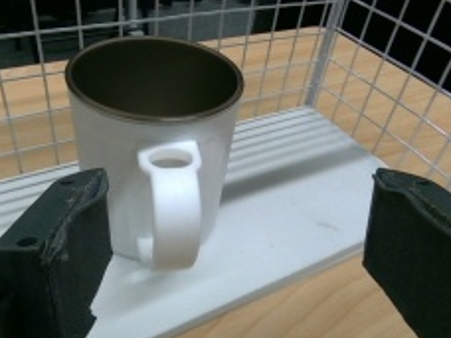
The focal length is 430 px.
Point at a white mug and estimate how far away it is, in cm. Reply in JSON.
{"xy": [151, 141], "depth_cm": 18.9}
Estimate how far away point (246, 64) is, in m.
0.487
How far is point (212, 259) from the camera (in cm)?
26.1
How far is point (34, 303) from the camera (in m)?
0.076
